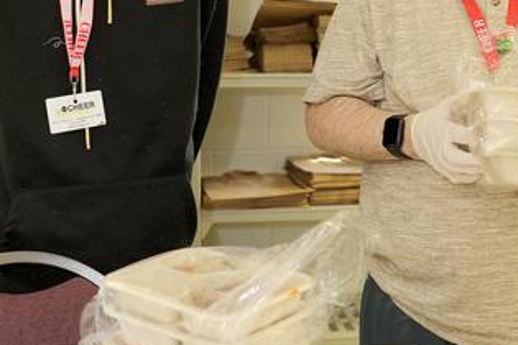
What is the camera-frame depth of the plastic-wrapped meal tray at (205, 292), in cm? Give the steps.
Edges: (102, 290), (308, 290)
Real size across the view: about 23.5 cm
Size in the image = 308 - 102 = 206 px
Focal length: about 810 px
Depth = focal length * real size / size in the image = 810 * 23.5 / 206 = 92.4 cm
